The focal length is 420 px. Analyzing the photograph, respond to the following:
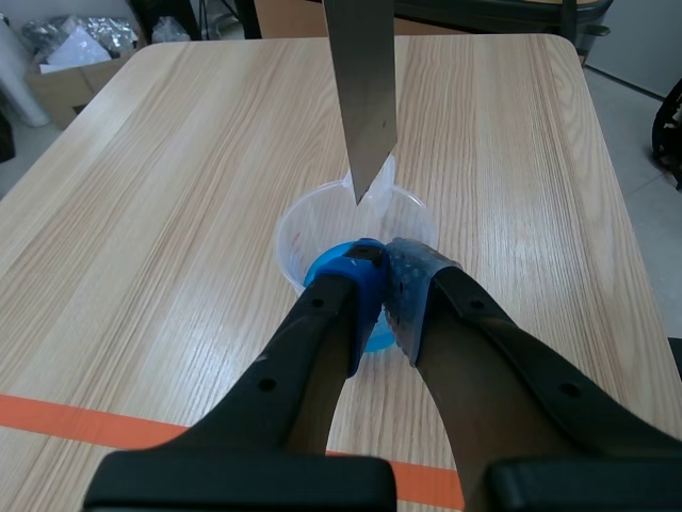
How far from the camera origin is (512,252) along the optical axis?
0.331 m

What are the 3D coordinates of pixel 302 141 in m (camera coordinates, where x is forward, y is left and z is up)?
(0.447, 0.046, 0.131)

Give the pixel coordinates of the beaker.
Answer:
(321, 219)

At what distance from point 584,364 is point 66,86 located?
2292 millimetres

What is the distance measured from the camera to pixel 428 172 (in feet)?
1.306

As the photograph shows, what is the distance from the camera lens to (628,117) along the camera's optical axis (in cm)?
154.3

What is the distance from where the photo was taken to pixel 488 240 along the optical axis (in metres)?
0.340

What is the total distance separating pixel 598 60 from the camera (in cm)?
167.6

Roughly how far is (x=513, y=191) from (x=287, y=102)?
0.282 meters

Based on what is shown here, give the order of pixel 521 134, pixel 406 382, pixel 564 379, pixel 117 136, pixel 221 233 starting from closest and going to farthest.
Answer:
pixel 564 379 → pixel 406 382 → pixel 221 233 → pixel 521 134 → pixel 117 136

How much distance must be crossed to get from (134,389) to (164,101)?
0.388m

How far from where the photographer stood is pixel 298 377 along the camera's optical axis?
0.066m

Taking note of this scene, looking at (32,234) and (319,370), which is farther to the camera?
(32,234)

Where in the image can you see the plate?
[362, 96]

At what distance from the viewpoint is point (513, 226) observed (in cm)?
34.7

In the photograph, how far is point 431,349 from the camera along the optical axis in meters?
0.095

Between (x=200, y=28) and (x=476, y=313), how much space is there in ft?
8.393

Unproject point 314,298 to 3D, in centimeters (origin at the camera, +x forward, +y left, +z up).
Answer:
(8.7, 0.6, -0.7)

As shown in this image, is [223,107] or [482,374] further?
[223,107]
